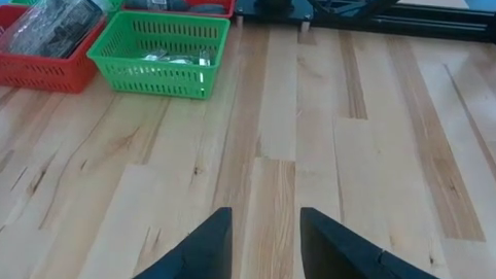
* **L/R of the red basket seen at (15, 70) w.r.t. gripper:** left
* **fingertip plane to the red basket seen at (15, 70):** 31.0 centimetres
